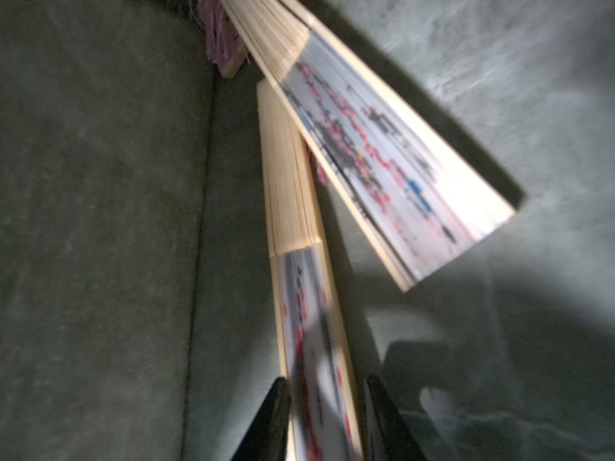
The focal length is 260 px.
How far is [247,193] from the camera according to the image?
14.5 centimetres

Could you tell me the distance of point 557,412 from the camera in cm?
6.5

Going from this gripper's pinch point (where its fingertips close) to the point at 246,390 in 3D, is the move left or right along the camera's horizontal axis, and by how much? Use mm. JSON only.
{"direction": "left", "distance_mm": 33}

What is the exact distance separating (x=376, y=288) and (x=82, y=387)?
0.114 m

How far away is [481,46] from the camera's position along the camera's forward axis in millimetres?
88

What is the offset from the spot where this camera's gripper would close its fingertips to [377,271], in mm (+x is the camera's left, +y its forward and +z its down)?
(-22, 5, -38)

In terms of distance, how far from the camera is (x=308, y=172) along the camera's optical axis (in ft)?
0.378

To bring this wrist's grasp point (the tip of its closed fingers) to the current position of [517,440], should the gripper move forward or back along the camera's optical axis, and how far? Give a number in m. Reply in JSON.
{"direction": "back", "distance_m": 0.025}

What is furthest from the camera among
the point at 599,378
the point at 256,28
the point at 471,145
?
the point at 256,28

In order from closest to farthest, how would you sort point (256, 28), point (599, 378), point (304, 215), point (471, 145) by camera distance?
1. point (599, 378)
2. point (471, 145)
3. point (304, 215)
4. point (256, 28)

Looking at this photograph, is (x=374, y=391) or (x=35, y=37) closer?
(x=374, y=391)

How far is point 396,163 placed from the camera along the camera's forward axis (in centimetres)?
9.1

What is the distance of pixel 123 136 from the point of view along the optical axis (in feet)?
0.412

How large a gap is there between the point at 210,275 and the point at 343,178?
0.305 ft

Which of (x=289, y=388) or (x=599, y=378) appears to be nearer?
(x=599, y=378)

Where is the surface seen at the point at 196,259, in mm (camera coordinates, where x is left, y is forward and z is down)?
(64, 153, 16)

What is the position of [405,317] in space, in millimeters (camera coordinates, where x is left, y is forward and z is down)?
(-35, 91, 29)

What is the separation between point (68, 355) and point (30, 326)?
0.015 m

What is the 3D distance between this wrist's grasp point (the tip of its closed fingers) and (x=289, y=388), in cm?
1.4

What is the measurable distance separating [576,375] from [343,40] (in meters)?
0.145

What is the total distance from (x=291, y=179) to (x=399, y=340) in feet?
0.249

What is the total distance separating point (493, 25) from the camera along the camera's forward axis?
87 millimetres

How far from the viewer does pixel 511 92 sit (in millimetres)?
81

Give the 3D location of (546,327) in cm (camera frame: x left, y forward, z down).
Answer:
(-6.7, 6.8, 2.5)

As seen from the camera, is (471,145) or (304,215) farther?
(304,215)

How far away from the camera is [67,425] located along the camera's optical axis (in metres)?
0.091
